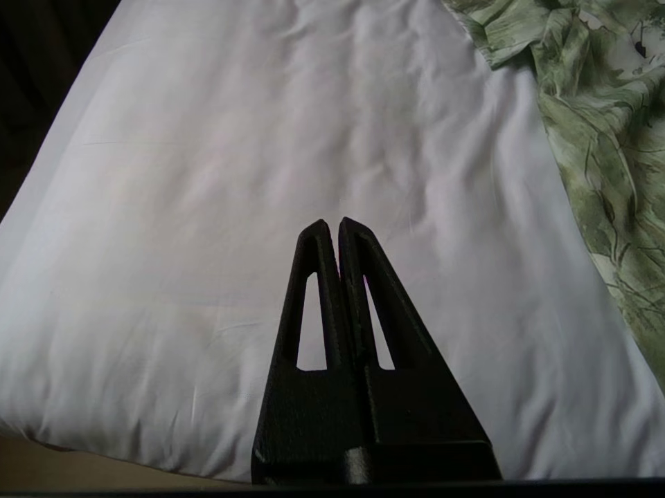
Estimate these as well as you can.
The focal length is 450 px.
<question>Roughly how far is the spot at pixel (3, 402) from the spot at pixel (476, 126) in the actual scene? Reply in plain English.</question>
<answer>Straight-line distance, the spot at pixel (3, 402) to the spot at pixel (476, 126): 43.3 centimetres.</answer>
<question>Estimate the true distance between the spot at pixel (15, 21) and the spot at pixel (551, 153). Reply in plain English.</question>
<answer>Straight-line distance, the spot at pixel (15, 21) to the spot at pixel (551, 153): 142.7 centimetres.</answer>
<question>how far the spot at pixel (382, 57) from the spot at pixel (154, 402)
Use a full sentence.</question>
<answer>distance from the spot at pixel (382, 57) to the spot at pixel (154, 402) is roughly 40.7 centimetres</answer>
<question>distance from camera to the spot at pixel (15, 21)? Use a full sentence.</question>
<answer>Judging by eye, the spot at pixel (15, 21) is 116.8 centimetres from the camera.</answer>
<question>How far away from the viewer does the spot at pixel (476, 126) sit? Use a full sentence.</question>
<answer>Measured from the camera, the spot at pixel (476, 126) is 43.0 centimetres away.</answer>
